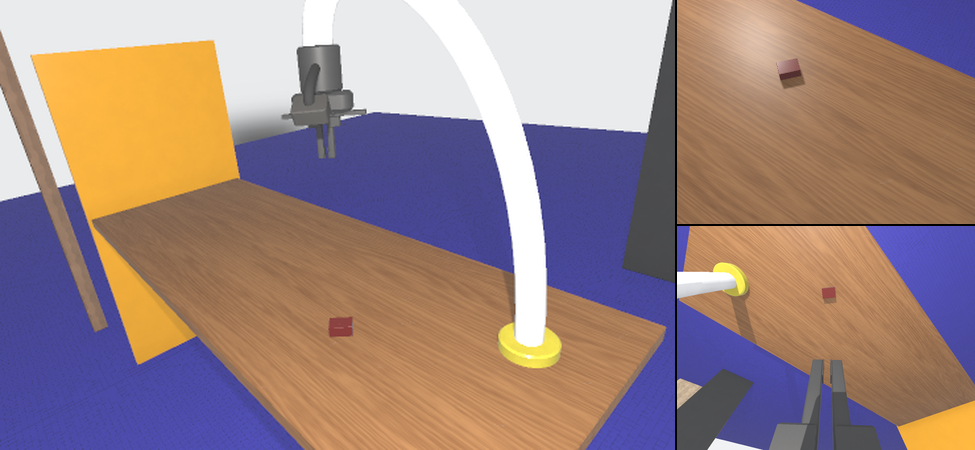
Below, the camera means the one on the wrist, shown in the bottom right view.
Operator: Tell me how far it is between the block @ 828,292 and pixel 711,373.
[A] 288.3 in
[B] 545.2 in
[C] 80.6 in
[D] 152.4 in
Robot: C
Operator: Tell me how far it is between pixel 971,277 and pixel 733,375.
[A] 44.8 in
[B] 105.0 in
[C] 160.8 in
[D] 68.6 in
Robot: B
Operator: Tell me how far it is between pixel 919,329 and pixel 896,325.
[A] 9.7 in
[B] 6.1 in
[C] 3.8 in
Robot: C
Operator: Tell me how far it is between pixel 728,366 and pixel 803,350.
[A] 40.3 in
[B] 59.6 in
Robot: B
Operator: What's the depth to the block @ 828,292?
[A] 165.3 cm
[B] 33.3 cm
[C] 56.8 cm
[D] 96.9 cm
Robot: B
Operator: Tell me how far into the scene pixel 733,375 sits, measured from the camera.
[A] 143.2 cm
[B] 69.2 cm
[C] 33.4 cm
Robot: A
